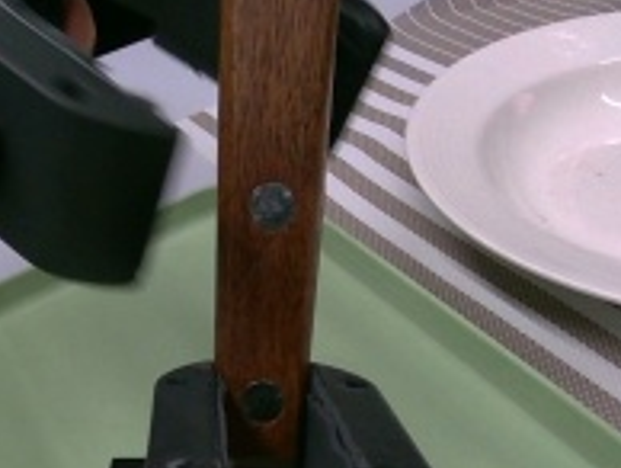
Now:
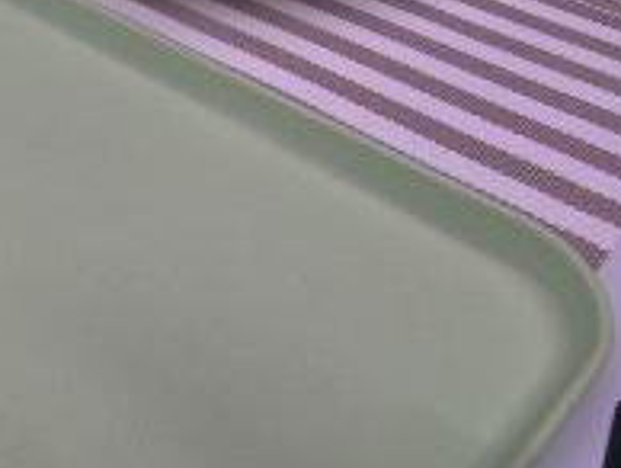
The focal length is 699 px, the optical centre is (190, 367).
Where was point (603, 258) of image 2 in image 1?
out of view
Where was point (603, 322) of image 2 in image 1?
out of view
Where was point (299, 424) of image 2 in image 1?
out of view
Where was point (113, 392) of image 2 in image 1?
out of view
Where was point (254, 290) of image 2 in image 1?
out of view
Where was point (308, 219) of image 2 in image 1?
out of view
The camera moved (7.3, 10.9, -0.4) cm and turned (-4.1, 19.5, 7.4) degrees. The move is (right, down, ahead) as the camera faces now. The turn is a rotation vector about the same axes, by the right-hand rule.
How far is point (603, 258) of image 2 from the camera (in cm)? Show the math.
Match in image 1: out of view, so can't triangulate
Depth by eye ~ 18.8 cm
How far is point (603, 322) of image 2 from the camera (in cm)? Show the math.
Match in image 1: out of view, so can't triangulate
Depth by eye ~ 15.6 cm
